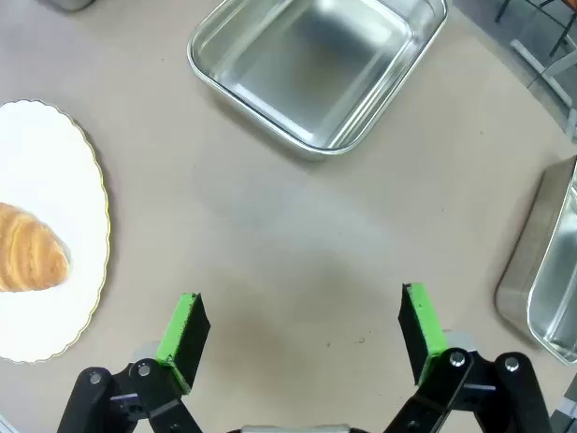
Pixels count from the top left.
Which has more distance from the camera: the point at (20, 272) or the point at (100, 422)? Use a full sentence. When the point at (100, 422) and the point at (20, 272) are compared by camera distance, the farther is the point at (20, 272).
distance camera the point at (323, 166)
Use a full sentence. The estimated depth of the point at (323, 166) from the camera is 9.7 inches.
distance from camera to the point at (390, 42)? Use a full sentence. The range from the camera to the point at (390, 42) is 10.0 inches.
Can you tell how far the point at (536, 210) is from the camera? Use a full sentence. The camera is separated from the point at (536, 210) by 9.8 inches.
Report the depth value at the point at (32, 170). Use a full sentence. The depth at the point at (32, 170) is 8.6 inches.
